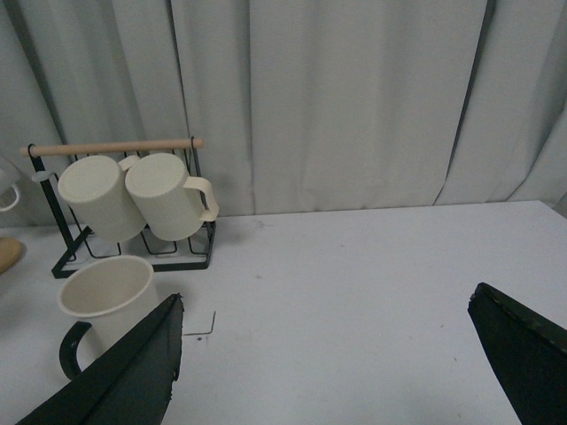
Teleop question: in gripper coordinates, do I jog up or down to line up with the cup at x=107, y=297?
down
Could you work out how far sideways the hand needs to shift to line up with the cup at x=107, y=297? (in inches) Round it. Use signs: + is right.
-9
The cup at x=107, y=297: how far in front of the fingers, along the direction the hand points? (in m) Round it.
0.24
